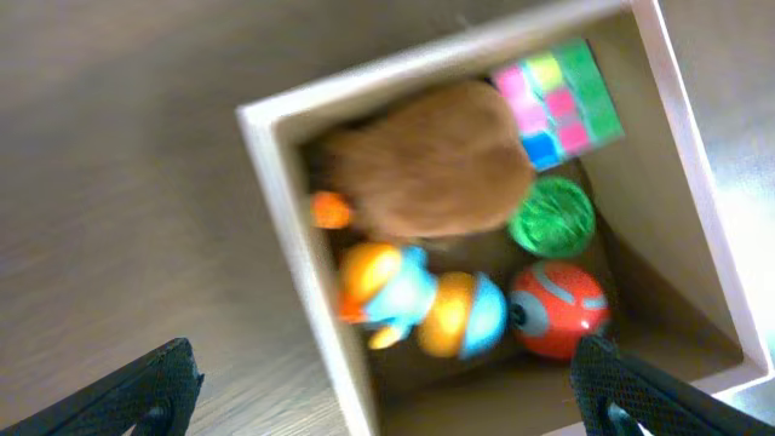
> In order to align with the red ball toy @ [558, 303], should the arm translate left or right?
right
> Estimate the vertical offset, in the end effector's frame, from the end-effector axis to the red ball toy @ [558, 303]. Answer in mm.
75 mm down
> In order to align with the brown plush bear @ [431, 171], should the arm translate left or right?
right
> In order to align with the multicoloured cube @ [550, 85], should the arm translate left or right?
right
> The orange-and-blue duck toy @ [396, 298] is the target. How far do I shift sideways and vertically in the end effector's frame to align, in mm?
5 mm to the right, 64 mm down
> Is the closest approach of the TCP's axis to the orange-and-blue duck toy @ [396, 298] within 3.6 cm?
no
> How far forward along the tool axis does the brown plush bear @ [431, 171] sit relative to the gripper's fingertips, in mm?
approximately 112 mm
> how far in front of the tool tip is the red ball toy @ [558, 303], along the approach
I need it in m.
approximately 0.117 m
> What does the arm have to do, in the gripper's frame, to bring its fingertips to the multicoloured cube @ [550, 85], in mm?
90 mm to the right, 43 mm up, 157 mm forward
